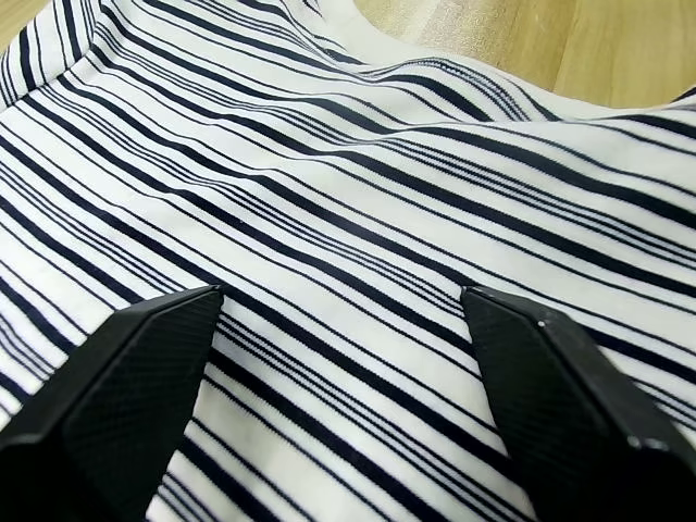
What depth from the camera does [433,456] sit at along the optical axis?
0.257 ft

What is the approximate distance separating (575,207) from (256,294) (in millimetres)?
101

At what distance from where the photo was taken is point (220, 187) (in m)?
0.119

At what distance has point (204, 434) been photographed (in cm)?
8.9

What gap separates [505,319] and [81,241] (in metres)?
0.138

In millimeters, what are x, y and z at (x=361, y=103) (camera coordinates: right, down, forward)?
(4, -68, 127)

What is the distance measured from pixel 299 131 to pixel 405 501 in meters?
0.124

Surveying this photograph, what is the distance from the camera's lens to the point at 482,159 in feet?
0.356

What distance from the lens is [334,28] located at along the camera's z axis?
152 millimetres

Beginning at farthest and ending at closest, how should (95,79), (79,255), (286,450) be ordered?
(95,79) > (79,255) > (286,450)

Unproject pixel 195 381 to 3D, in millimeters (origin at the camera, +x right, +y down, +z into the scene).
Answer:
(-36, 23, 76)

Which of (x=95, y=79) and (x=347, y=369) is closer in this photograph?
(x=347, y=369)

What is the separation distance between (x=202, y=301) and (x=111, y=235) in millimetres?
65

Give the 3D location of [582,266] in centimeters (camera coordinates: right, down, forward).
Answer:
(6.4, -0.3, 9.2)

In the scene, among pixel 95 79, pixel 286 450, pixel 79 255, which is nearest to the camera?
pixel 286 450

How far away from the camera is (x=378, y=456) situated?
79 millimetres

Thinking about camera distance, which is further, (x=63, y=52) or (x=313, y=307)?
(x=63, y=52)

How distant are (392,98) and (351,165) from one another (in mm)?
36

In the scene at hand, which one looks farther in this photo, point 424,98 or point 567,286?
point 424,98

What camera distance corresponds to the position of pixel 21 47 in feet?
0.506

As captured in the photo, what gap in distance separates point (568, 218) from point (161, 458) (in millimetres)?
122

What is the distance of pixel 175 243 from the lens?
113 mm

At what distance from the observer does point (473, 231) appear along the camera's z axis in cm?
10.0
